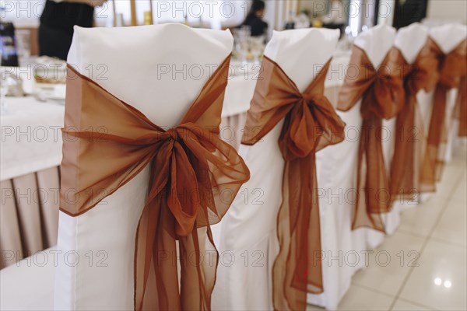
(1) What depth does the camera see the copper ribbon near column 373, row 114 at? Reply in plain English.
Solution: Its depth is about 8.3 feet.
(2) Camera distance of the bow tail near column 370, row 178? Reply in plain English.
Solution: It's roughly 8.4 feet from the lens.
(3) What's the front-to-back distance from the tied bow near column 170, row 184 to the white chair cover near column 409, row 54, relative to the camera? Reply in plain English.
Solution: 3.5 feet more distance.
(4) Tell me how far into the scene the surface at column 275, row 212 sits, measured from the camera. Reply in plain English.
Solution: Approximately 7.0 feet.
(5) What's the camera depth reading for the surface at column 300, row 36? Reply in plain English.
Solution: Close to 6.5 feet.
